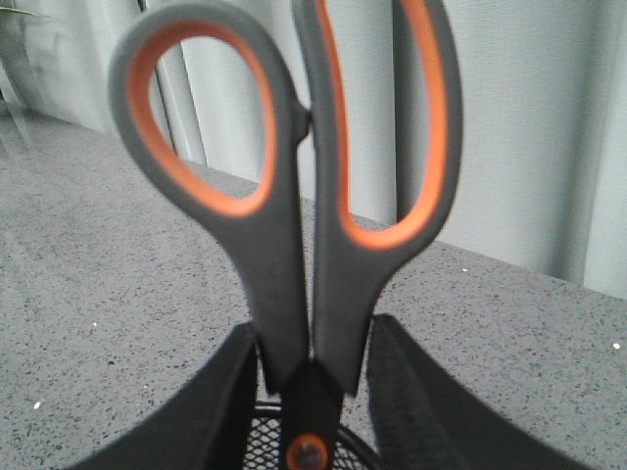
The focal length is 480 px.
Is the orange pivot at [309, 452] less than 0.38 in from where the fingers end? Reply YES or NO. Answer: NO
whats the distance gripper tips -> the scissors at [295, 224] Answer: 40 mm away.
